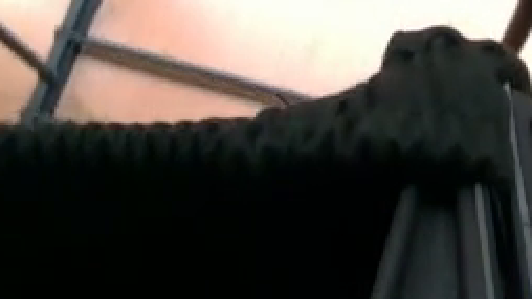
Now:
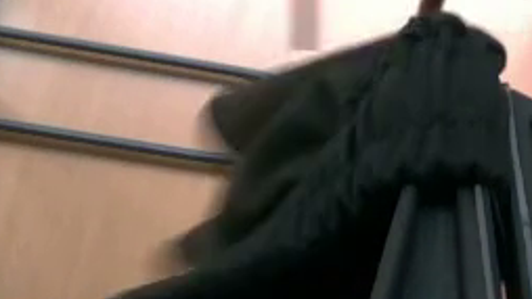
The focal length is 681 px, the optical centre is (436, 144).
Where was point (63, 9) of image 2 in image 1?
[155, 27]
